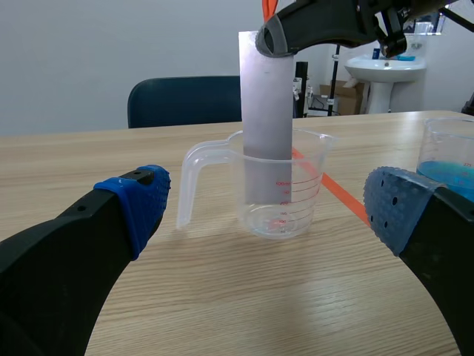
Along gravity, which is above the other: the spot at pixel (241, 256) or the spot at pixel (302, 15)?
The spot at pixel (302, 15)
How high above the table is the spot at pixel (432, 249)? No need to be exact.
5 inches
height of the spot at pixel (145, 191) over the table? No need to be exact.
5 inches
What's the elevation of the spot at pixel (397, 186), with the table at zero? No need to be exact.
5 inches
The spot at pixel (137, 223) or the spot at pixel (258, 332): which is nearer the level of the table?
The spot at pixel (258, 332)
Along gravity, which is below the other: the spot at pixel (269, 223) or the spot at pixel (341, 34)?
The spot at pixel (269, 223)
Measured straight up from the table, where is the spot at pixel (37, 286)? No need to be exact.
5 inches
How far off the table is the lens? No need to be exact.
7 inches
